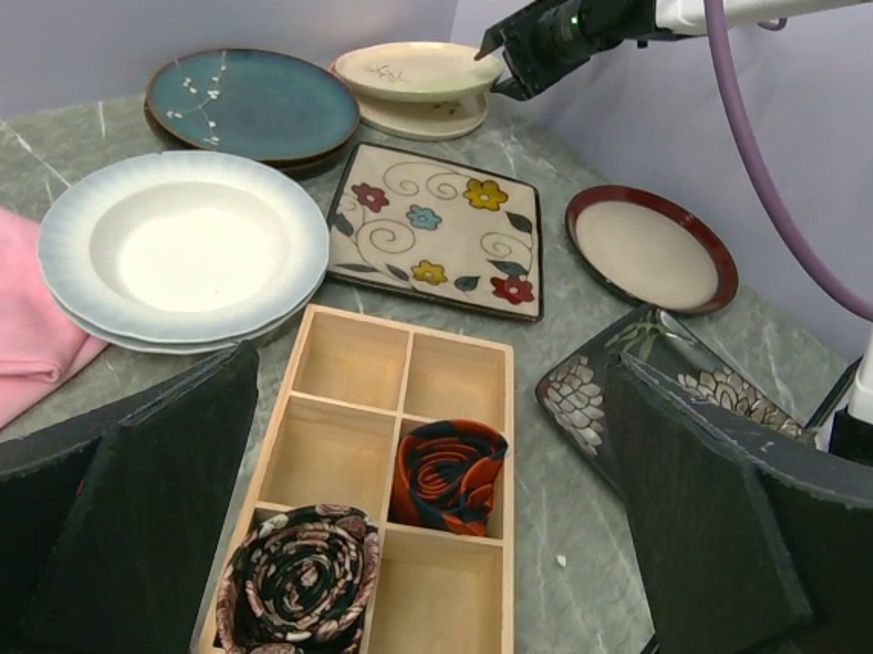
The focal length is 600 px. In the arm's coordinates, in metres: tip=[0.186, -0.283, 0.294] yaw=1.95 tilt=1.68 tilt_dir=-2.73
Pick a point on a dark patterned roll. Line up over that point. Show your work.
Dark patterned roll: pixel (297, 586)
Spot straight below the gripper: (327, 627)
Error right in the image ≈ -0.018 m
Error up in the image ≈ 0.028 m
Image right, in the arm's axes = (cos(yaw), sin(yaw)) = (cos(1.95), sin(1.95)) = (-0.370, 0.929)
Image up, in the arm's axes = (-sin(yaw), cos(yaw)) = (-0.929, -0.370)
Move = error right × image right + error up × image up = -0.018 × (-0.370, 0.929) + 0.028 × (-0.929, -0.370) = (-0.019, -0.027) m
New position = tip + move = (0.186, -0.283) + (-0.019, -0.027) = (0.167, -0.310) m
Distance to move = √((-0.019)² + (-0.027)²) = 0.033 m
Already lined up (within 0.02 m)? 0.033 ≥ 0.02, so no
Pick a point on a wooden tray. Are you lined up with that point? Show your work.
Wooden tray: pixel (366, 379)
Spot straight below the gripper: (327, 627)
Error right in the image ≈ 0.005 m
Error up in the image ≈ 0.195 m
Image right, in the arm's axes = (cos(yaw), sin(yaw)) = (cos(1.95), sin(1.95)) = (-0.370, 0.929)
Image up, in the arm's axes = (-sin(yaw), cos(yaw)) = (-0.929, -0.370)
Move = error right × image right + error up × image up = 0.005 × (-0.370, 0.929) + 0.195 × (-0.929, -0.370) = (-0.183, -0.068) m
New position = tip + move = (0.186, -0.283) + (-0.183, -0.068) = (0.003, -0.351) m
Distance to move = √((-0.183)² + (-0.068)²) = 0.195 m
Lined up (within 0.02 m)? 0.195 ≥ 0.02, so no
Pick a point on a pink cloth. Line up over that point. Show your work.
Pink cloth: pixel (25, 349)
Spot straight below the gripper: (327, 627)
Error right in the image ≈ -0.225 m
Error up in the image ≈ 0.160 m
Image right, in the arm's axes = (cos(yaw), sin(yaw)) = (cos(1.95), sin(1.95)) = (-0.370, 0.929)
Image up, in the arm's axes = (-sin(yaw), cos(yaw)) = (-0.929, -0.370)
Move = error right × image right + error up × image up = -0.225 × (-0.370, 0.929) + 0.160 × (-0.929, -0.370) = (-0.065, -0.268) m
New position = tip + move = (0.186, -0.283) + (-0.065, -0.268) = (0.121, -0.551) m
Distance to move = √((-0.065)² + (-0.268)²) = 0.276 m
Already lined up (within 0.02 m)? 0.276 ≥ 0.02, so no
